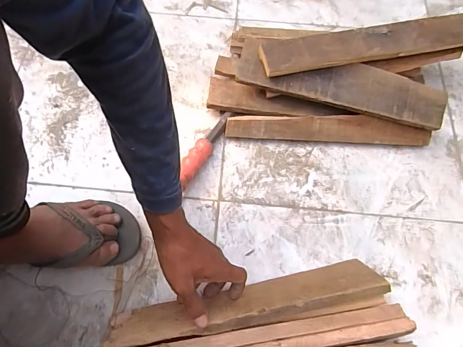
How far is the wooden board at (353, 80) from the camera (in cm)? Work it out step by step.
Opposite edges: (239, 58), (445, 110)
Actual size ≈ 34.5 cm
Size in the image = √((445 − 239)² + (110 − 58)²) = 212 px
Focal length ≈ 350 px
Distance from the camera = focal length × actual size ÷ size in the image = 350 × 34.5 ÷ 212 = 57.0 cm
